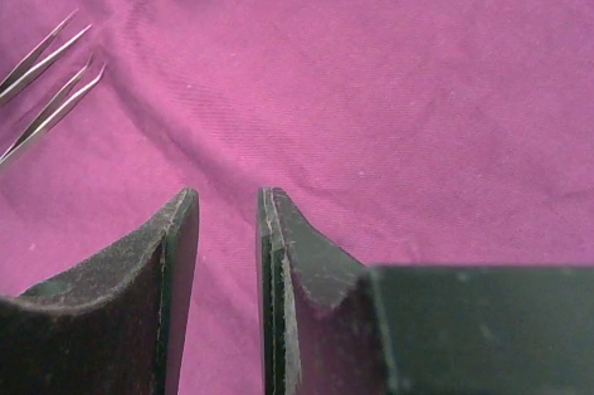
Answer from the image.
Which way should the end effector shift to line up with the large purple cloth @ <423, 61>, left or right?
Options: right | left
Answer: right
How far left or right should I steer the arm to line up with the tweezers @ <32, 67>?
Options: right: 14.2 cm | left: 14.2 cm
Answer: left: 14.2 cm
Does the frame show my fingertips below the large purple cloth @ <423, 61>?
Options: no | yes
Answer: yes
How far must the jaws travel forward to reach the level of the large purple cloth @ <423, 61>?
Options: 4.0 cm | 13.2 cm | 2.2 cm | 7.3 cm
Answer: 13.2 cm
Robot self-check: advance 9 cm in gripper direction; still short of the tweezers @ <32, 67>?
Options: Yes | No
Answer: Yes
